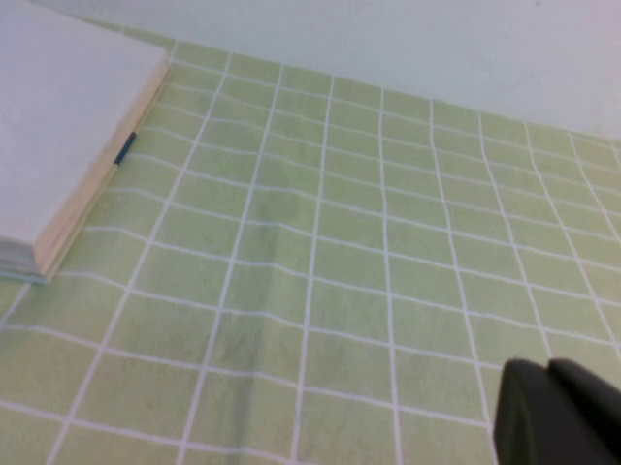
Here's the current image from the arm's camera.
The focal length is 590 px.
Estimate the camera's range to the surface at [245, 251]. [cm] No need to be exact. about 35 cm
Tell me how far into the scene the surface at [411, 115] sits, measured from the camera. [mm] about 555 mm
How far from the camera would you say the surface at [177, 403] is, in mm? about 264 mm
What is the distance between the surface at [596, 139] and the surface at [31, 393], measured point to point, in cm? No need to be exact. about 57 cm
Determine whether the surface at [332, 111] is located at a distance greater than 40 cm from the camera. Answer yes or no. yes
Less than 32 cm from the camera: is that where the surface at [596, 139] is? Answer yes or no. no
